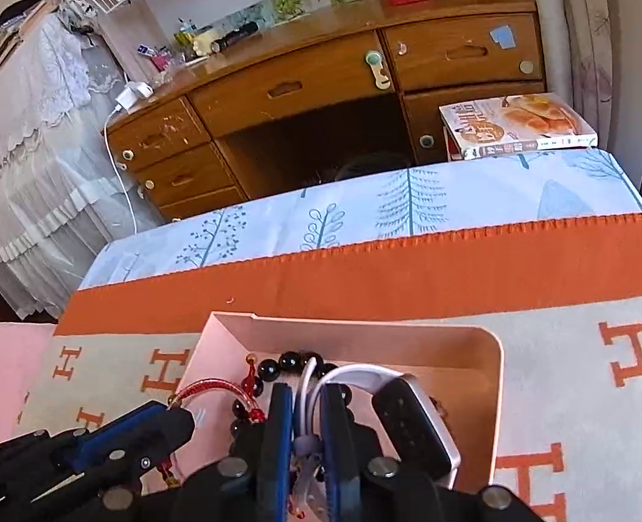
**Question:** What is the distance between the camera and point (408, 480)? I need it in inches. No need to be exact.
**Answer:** 3 inches

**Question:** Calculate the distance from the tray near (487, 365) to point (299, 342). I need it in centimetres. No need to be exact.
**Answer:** 11 centimetres

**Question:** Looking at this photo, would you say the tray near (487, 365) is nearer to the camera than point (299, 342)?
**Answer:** Yes

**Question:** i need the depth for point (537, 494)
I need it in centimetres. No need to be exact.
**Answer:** 14 centimetres

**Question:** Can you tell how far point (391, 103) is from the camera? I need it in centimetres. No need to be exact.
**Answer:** 86 centimetres

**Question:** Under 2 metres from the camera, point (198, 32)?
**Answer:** Yes

